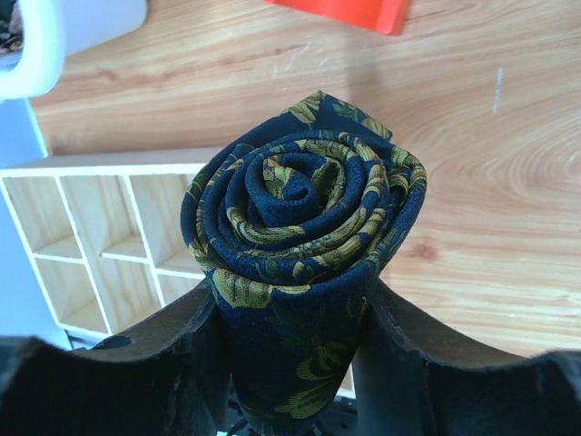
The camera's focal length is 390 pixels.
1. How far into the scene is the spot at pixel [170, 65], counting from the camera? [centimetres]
28.6 cm
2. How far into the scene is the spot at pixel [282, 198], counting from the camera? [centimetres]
9.5 cm
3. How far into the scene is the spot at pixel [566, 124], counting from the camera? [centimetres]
19.6 cm
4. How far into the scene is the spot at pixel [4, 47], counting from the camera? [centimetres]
23.1 cm
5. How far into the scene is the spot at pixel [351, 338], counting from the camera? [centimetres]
10.1 cm
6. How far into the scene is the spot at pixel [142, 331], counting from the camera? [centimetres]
8.0 cm
